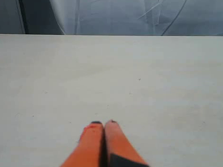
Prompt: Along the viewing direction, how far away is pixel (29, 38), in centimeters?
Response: approximately 65.4 centimeters

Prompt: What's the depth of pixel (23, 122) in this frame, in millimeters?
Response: approximately 380 millimeters

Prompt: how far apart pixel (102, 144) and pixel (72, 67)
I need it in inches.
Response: approximately 17.6 inches

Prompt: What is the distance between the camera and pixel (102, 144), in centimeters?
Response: approximately 9.7 centimeters

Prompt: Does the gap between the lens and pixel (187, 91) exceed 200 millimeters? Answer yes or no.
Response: yes

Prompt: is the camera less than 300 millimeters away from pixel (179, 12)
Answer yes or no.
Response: no

